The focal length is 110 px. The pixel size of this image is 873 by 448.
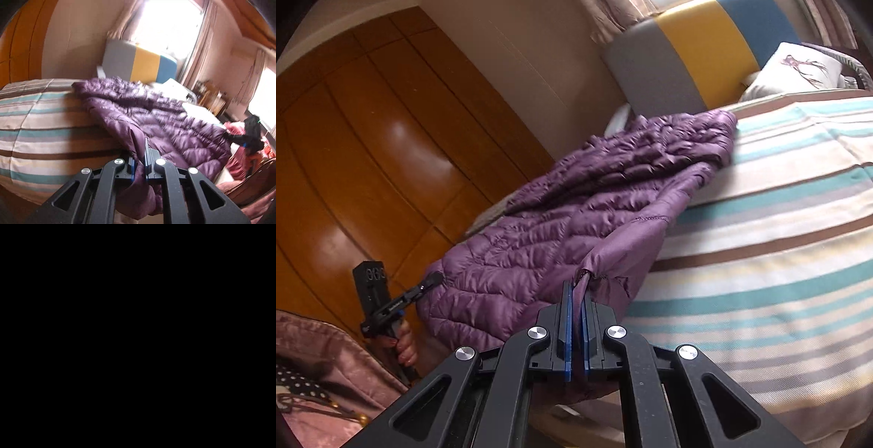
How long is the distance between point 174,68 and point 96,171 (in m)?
1.700

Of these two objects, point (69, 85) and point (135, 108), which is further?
point (69, 85)

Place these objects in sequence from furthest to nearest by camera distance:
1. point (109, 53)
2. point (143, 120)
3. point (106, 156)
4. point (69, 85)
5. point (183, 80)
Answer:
1. point (183, 80)
2. point (109, 53)
3. point (69, 85)
4. point (143, 120)
5. point (106, 156)

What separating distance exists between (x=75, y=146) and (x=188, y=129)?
34.4 cm

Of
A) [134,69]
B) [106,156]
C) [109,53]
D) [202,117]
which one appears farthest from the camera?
[134,69]

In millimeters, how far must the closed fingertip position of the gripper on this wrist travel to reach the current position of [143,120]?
188

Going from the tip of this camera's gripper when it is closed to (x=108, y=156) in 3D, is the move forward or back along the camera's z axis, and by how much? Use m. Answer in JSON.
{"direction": "forward", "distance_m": 0.091}

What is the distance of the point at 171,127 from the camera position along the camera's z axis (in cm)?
32.6

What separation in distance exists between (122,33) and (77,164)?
1492mm

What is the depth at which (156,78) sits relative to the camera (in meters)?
1.411

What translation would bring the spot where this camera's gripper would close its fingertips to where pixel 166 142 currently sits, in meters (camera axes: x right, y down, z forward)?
(0.075, 0.036, 0.135)

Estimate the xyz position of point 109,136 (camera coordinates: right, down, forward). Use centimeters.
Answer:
(-7.4, 5.6, 27.1)

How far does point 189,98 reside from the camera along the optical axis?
1.279 meters

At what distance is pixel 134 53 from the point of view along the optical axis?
3.780 ft

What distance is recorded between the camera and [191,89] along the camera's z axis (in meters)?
1.761

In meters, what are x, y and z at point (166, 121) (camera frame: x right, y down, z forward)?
(0.095, 0.019, 0.345)

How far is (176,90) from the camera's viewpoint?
3.734 feet

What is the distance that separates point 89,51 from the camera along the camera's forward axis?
1166 millimetres

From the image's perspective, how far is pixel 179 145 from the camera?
259 millimetres

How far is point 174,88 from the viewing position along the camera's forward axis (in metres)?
1.154

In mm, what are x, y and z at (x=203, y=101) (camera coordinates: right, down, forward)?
(1166, -240, 1601)

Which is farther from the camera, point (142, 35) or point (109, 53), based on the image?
point (142, 35)

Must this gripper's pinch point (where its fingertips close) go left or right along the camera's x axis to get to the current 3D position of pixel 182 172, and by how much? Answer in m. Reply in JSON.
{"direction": "right", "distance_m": 0.036}

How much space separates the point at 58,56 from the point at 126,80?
1.101m

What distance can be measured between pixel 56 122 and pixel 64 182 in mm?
179

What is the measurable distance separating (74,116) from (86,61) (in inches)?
51.98
